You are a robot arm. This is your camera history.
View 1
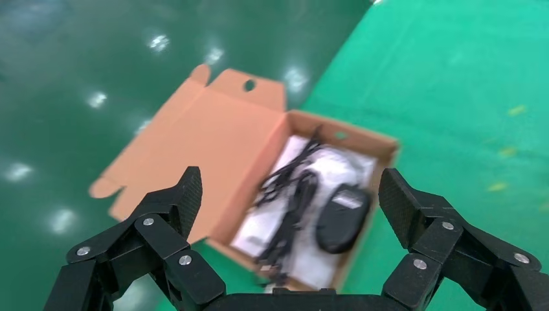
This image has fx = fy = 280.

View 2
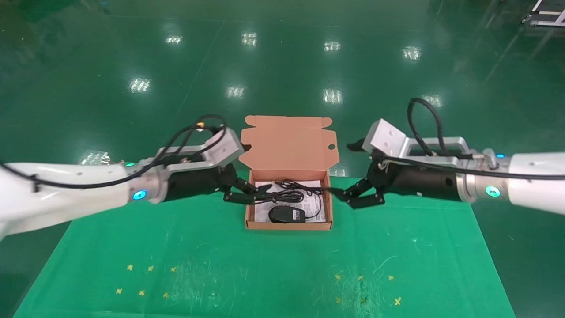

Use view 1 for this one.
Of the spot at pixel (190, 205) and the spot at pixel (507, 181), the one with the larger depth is the spot at pixel (507, 181).
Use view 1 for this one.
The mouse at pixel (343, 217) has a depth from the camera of 0.35 m.
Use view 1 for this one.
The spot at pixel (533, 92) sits 0.40 m from the camera.
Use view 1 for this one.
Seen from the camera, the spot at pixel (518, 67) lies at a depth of 0.42 m.
